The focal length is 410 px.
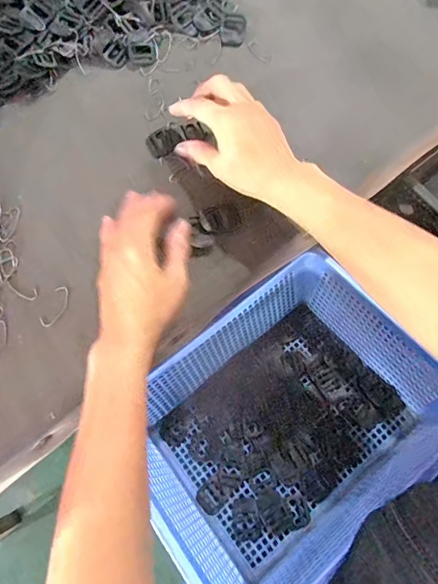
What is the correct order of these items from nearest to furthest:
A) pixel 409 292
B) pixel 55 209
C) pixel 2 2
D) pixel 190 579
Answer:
pixel 409 292 → pixel 190 579 → pixel 55 209 → pixel 2 2

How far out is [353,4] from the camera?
0.497 m

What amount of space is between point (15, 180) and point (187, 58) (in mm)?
232

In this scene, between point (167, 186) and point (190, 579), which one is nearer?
point (190, 579)

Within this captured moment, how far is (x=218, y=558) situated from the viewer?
42.4 cm

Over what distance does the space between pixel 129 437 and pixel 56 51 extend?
0.412 metres

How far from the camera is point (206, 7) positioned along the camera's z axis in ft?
1.528

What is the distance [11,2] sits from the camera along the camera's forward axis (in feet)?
1.466

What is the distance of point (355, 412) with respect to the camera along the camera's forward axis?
19.07 inches

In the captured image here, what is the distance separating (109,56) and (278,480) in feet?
1.650

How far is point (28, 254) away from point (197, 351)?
223mm

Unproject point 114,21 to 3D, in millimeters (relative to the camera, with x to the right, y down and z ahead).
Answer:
(-119, -306, 453)

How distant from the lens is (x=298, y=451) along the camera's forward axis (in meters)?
0.467

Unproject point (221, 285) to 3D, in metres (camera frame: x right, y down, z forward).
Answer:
(0.003, -0.006, 0.389)

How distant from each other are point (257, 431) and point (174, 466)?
10.2cm

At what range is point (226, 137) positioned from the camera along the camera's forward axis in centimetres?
35.3

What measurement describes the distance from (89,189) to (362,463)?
416mm

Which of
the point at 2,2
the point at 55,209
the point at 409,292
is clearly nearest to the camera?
the point at 409,292

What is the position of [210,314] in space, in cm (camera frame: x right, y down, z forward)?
(-0.8, 2.1, 38.5)

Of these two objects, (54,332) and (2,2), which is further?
(2,2)

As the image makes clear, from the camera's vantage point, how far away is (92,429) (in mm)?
286

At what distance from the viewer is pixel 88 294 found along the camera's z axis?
379 mm

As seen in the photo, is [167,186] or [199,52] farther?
[199,52]
